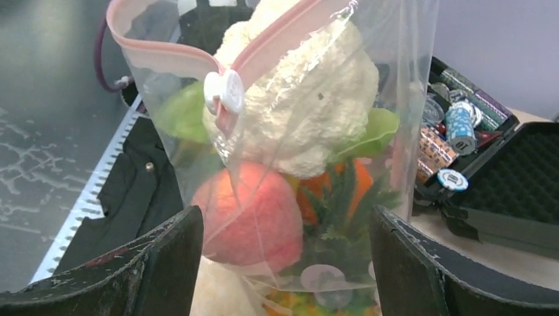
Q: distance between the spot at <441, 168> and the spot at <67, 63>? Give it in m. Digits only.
0.517
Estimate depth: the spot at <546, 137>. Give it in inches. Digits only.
23.3
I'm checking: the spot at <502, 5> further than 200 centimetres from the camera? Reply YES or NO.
NO
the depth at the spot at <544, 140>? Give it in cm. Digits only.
58.4
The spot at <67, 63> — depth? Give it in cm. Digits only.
51.1
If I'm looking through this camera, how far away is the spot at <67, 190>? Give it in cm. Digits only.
38.8
